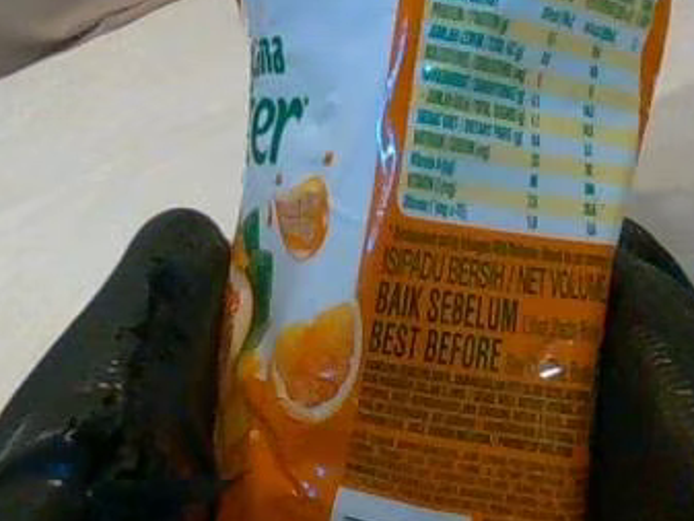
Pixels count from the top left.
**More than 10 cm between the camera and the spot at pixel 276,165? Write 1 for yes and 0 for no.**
0

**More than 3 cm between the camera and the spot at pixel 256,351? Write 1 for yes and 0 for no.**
1

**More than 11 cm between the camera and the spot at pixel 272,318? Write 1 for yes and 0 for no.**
0

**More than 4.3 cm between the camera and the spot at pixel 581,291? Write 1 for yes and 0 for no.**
1

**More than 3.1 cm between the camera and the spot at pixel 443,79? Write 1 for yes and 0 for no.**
1

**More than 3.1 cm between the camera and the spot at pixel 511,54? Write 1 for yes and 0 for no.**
1

